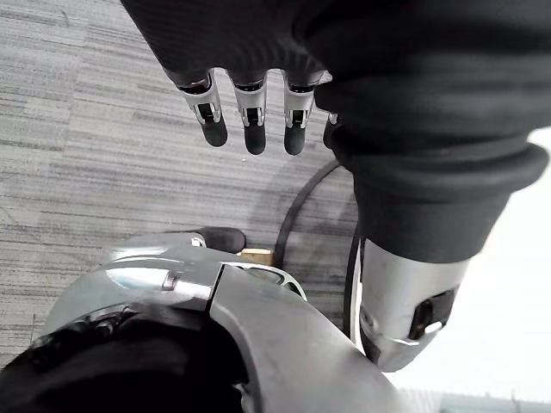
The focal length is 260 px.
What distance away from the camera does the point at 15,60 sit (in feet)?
1.731

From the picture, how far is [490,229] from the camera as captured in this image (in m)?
0.063

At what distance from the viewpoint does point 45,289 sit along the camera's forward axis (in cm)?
51.2

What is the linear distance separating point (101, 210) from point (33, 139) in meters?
0.194

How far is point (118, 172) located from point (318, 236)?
1.538ft

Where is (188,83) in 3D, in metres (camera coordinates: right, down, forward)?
(-0.046, -0.064, 0.128)

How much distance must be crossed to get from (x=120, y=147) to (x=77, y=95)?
137 mm

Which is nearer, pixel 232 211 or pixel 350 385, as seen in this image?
pixel 350 385

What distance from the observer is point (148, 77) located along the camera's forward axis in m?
0.580

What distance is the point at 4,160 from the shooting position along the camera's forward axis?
51.5cm

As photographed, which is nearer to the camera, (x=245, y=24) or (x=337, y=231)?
(x=245, y=24)

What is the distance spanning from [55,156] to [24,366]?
62.1 centimetres

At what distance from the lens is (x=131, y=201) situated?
1.818 ft

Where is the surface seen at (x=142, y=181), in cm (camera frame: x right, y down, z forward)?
(-30.2, -7.2, 56.2)

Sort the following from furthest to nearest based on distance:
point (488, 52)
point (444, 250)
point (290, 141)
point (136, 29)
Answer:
point (136, 29), point (290, 141), point (444, 250), point (488, 52)

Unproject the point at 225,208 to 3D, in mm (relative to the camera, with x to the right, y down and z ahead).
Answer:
(-130, -13, 595)

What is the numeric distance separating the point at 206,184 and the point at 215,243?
134mm

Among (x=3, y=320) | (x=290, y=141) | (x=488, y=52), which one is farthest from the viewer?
(x=3, y=320)

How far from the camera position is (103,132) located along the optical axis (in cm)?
55.4

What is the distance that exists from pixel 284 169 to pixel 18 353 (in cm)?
65.4

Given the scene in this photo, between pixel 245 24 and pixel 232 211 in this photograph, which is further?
pixel 232 211

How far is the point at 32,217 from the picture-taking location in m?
0.517

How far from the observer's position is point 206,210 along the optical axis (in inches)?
23.01
